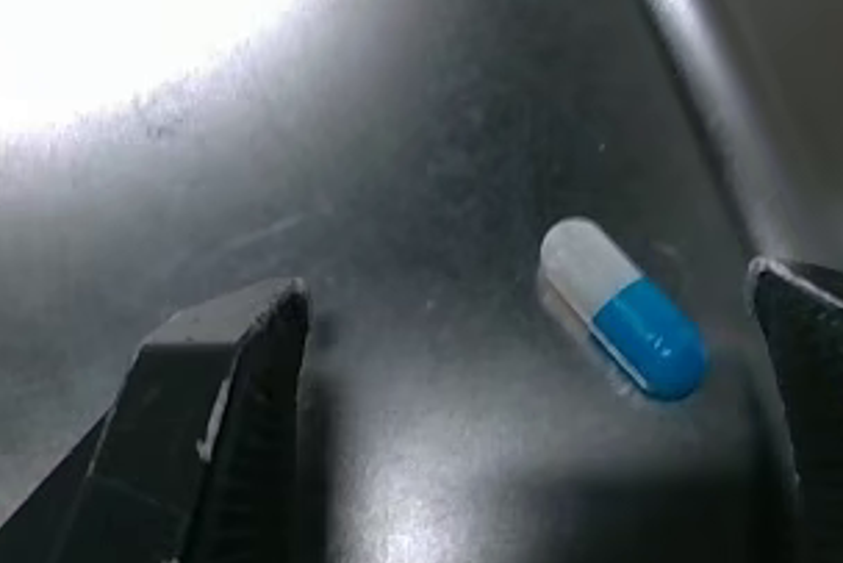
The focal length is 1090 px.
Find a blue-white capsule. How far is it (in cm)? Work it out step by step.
Pixel: (633, 317)
Opposite edges: (553, 232), (695, 387)
Apparent size = √((695 - 553)² + (387 - 232)²) = 210 px
Physical size ≈ 2.1 cm
Depth = focal length · physical size / apparent size = 1090 · 2.1 / 210 = 10.9 cm
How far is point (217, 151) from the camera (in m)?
0.12
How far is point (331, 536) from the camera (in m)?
0.10
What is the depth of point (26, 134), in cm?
12.0
